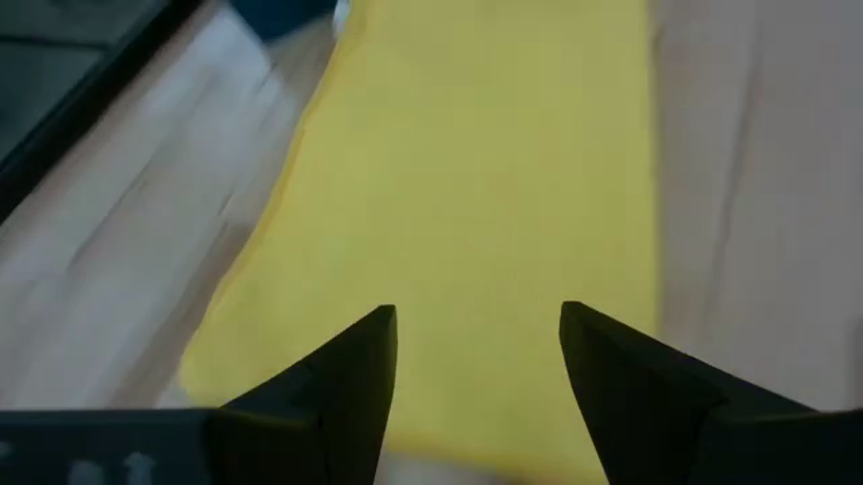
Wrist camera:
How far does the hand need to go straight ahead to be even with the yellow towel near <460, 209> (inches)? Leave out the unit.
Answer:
4.5
